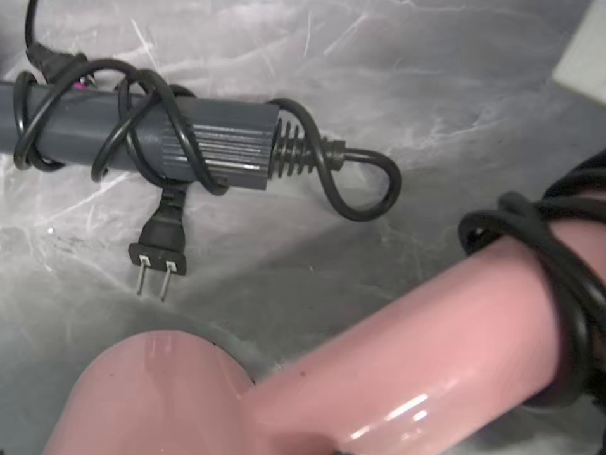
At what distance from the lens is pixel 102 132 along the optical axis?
0.542ft

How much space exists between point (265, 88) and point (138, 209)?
0.09m

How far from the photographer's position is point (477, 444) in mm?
175

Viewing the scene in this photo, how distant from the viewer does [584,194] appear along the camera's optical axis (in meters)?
0.14

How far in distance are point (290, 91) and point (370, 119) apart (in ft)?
0.13

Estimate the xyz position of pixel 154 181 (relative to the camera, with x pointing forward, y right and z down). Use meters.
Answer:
(0.176, -0.065, -0.019)

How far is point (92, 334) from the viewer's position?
176 mm

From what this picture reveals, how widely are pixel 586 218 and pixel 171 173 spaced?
13.3cm

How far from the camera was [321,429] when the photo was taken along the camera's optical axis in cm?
10.5

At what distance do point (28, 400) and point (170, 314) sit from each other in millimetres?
75

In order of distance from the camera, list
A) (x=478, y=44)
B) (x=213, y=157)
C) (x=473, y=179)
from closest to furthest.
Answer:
(x=213, y=157) → (x=473, y=179) → (x=478, y=44)

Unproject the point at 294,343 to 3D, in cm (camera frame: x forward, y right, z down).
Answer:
(18.2, -0.6, 4.5)

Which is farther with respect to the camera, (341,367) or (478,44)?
(478,44)

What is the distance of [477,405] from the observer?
114mm

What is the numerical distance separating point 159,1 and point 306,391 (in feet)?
0.75

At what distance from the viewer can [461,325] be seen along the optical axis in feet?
0.38

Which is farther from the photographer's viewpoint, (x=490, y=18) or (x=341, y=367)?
(x=490, y=18)

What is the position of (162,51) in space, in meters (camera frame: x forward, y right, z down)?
(0.229, -0.079, -0.093)

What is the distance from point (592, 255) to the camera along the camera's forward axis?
12.2cm

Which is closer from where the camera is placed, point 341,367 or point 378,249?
point 341,367

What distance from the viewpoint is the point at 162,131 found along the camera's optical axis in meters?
0.17

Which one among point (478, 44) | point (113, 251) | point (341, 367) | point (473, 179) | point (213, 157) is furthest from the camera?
point (478, 44)

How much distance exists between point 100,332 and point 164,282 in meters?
0.04
